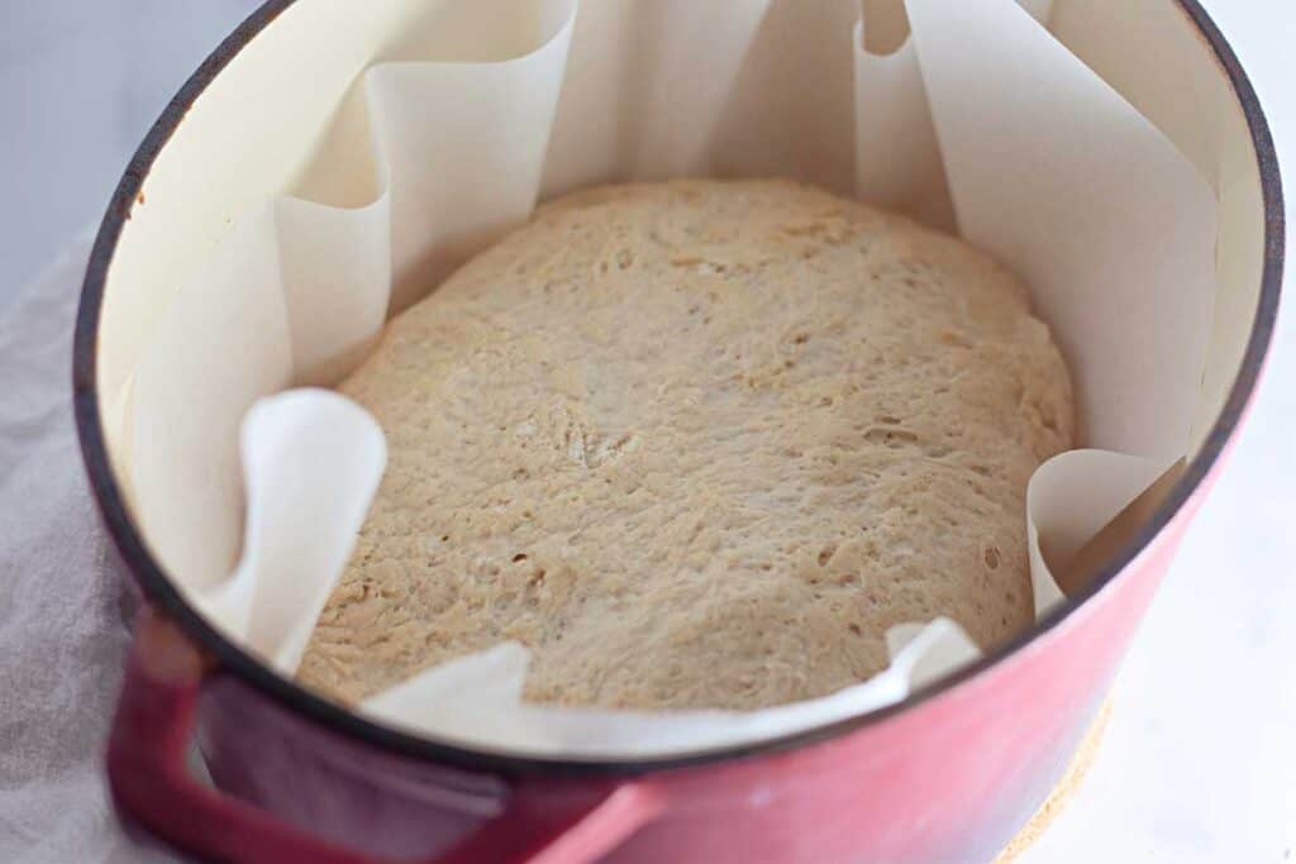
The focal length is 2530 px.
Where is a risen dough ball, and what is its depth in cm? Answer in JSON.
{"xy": [699, 450], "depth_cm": 65.8}
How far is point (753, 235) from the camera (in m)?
0.718
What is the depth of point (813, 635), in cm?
60.6
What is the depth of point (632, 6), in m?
0.727
